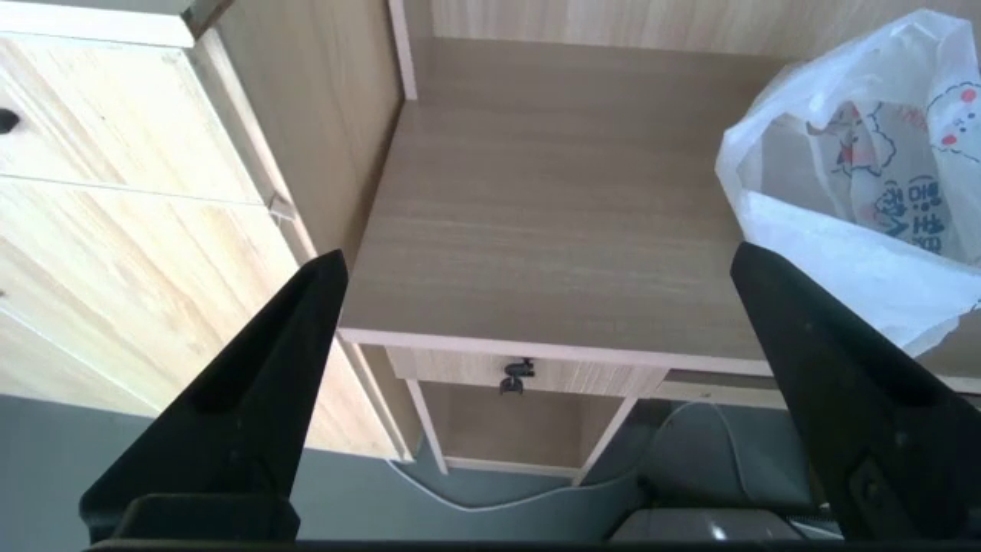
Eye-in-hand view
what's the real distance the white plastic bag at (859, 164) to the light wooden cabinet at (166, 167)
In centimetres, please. 67.6 cm
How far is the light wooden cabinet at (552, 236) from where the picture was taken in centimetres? 52.2 cm
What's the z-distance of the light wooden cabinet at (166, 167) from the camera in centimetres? 37.2 cm
